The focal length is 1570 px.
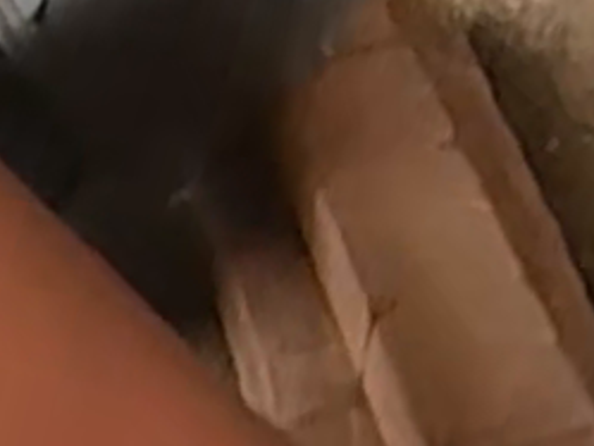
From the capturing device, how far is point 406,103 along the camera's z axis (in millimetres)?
494

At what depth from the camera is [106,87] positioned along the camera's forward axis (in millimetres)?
509

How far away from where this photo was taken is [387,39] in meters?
0.501

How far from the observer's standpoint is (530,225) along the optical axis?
20.68 inches

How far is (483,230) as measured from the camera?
1.590 feet

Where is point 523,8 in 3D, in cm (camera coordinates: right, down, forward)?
(9.6, -9.1, 66.5)

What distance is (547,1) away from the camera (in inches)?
26.33

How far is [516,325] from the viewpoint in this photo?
1.550 ft

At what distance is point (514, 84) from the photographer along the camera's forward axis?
63.6 centimetres

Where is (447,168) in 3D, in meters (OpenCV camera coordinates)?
(0.047, -0.017, 0.491)

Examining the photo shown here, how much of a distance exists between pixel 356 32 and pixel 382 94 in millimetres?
21

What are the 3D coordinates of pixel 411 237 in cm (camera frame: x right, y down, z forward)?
(3.6, 0.4, 49.6)

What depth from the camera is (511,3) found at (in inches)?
26.18

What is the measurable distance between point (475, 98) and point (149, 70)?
0.417ft

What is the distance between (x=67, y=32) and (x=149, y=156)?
52mm

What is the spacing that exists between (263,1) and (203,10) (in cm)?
1.9
